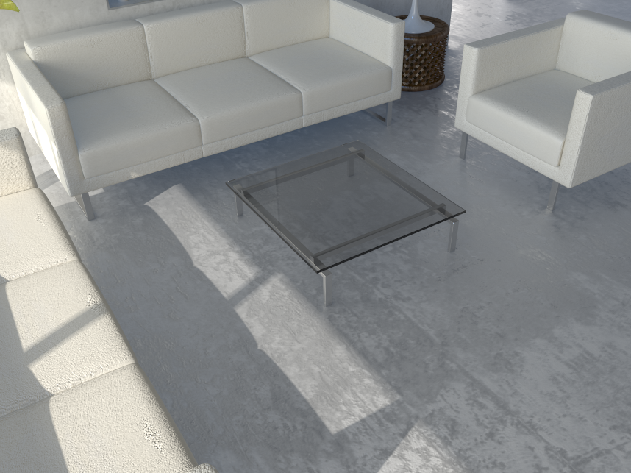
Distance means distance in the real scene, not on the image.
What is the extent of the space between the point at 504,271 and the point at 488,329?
360 mm

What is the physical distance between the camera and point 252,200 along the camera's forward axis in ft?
9.19

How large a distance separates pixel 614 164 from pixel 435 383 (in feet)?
4.89

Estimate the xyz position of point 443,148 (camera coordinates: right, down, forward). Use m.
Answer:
(0.69, -0.47, 3.54)

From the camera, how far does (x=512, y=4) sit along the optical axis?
5611 mm

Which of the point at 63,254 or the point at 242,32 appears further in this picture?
the point at 242,32

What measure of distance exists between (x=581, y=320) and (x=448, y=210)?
0.67 metres

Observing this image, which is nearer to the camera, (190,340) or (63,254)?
(63,254)

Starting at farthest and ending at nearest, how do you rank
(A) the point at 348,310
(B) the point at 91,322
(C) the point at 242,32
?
(C) the point at 242,32 > (A) the point at 348,310 > (B) the point at 91,322

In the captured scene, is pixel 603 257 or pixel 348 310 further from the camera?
pixel 603 257

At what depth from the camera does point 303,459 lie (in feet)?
6.44

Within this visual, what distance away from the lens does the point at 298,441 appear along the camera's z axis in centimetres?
202

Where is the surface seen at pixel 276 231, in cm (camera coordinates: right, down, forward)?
(-16, -2, 261)

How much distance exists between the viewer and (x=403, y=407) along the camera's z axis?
2119 millimetres

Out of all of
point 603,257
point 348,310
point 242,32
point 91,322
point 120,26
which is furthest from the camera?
point 242,32

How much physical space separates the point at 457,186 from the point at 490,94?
0.47 metres

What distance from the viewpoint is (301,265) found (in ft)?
8.98

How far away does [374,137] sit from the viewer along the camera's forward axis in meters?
3.66

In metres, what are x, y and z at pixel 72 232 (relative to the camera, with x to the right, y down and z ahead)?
(-1.11, -0.02, 2.96)

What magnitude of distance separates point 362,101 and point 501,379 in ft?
6.12

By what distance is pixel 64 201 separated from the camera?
10.5 feet

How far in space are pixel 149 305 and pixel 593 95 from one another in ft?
6.43

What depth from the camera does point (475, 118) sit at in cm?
322
